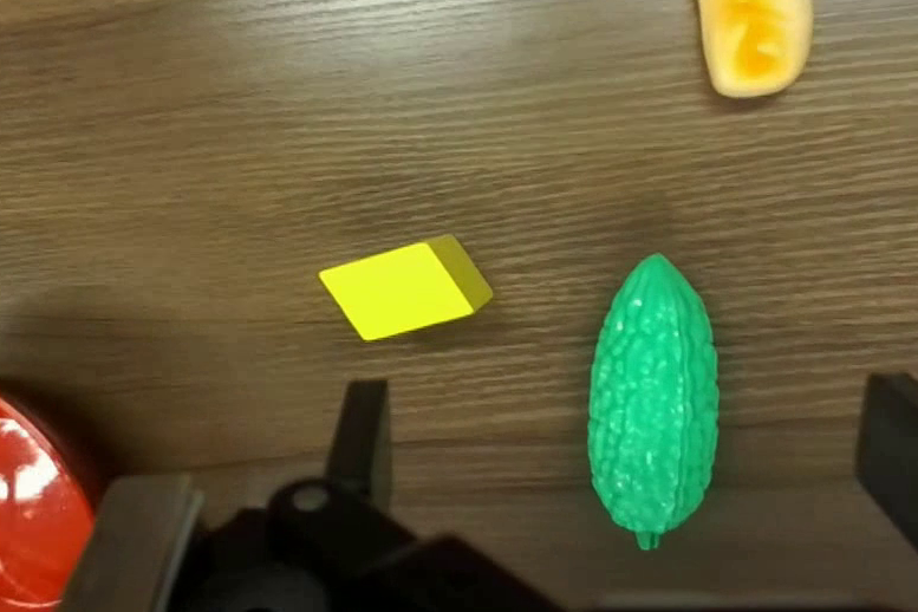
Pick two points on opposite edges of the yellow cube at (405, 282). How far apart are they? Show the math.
Real span ≈ 2.7 cm
Opposite edges: (396, 249), (418, 328)
Span in pixels = √((418 - 396)² + (328 - 249)²) = 82 px
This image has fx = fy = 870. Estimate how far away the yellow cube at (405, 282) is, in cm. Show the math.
Depth = focal length · real span / span in pixels = 870 · 2.7 / 82 = 28.6 cm
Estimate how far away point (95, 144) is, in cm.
34.0
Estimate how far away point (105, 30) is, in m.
0.332
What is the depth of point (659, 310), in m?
0.278
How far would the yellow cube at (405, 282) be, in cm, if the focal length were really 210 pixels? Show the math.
Depth = focal length · real span / span in pixels = 210 · 2.7 / 82 = 6.9 cm
